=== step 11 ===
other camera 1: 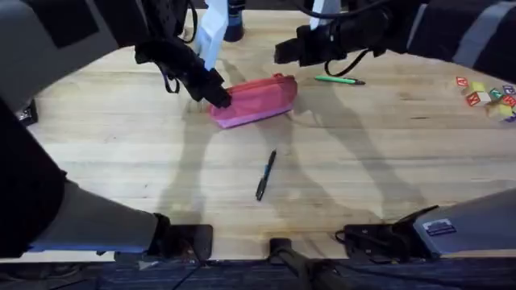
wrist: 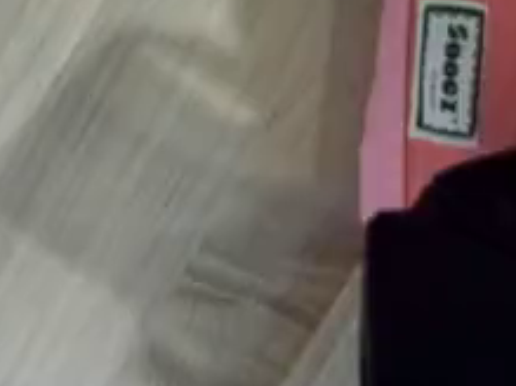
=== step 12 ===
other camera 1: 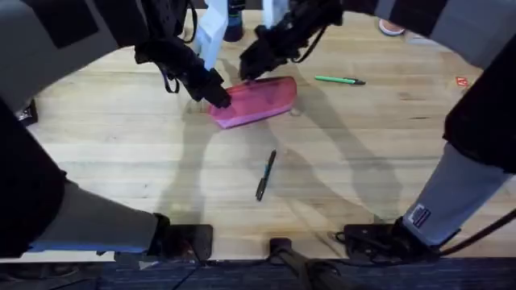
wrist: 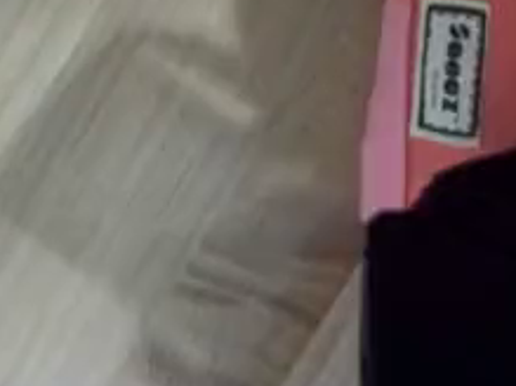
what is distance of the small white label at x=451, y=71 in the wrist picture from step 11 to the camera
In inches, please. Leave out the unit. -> 7.8
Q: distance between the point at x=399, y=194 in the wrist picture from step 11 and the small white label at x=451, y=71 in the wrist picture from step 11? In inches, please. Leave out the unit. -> 1.4
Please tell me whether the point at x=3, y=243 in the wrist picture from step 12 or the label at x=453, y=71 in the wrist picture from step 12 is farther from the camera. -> point at x=3, y=243 in the wrist picture from step 12
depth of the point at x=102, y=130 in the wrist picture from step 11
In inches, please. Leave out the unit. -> 9.9
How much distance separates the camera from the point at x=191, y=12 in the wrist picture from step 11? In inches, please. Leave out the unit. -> 9.6
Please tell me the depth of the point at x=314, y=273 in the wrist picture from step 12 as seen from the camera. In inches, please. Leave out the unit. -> 10.6
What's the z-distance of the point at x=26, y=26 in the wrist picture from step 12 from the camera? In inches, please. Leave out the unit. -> 9.5
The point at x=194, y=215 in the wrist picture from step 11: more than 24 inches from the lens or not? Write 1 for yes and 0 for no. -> 0
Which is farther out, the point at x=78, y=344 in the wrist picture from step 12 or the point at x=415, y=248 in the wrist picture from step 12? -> point at x=78, y=344 in the wrist picture from step 12
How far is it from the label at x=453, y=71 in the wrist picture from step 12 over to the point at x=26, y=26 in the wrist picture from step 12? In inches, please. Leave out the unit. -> 4.7
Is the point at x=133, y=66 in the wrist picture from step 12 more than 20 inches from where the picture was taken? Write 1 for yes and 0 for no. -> 0
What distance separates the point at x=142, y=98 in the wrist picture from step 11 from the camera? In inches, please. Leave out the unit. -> 9.8
